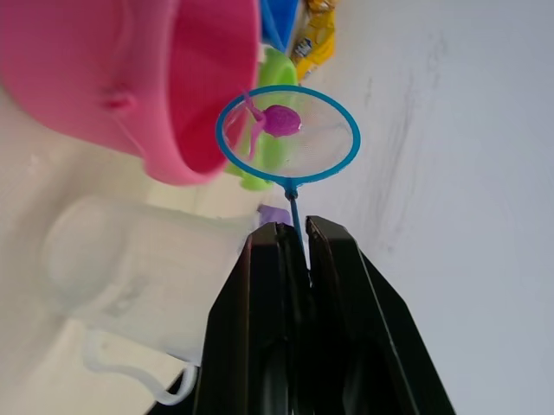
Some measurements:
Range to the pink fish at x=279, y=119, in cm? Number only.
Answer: 18.5
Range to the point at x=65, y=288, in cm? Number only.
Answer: 23.0
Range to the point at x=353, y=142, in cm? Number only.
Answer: 17.8
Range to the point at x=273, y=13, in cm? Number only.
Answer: 32.4
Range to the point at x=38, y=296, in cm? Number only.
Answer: 21.5
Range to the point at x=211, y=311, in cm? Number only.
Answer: 6.4
